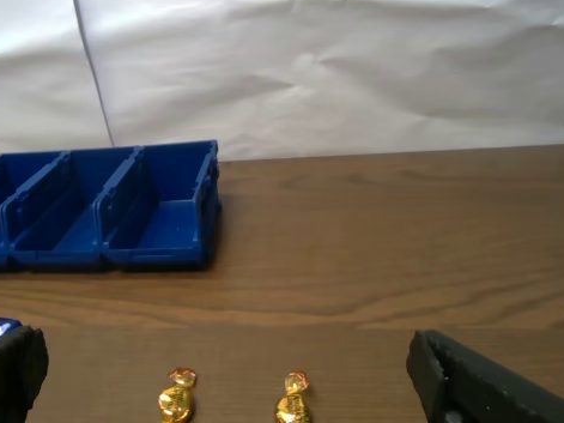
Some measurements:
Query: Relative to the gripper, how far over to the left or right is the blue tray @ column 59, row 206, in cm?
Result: 21.2 centimetres to the left
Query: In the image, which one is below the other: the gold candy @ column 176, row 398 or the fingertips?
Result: The gold candy @ column 176, row 398
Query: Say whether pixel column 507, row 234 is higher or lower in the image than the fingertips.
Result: Higher
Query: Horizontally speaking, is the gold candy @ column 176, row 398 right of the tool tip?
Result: Nope
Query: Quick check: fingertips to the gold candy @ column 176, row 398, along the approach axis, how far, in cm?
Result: Around 9.7 centimetres
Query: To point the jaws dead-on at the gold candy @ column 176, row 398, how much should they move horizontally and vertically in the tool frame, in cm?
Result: 3.9 centimetres to the left; 16.1 centimetres down
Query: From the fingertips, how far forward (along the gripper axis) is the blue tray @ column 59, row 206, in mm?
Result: Around 337 millimetres
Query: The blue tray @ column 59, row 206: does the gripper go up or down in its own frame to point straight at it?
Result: Down
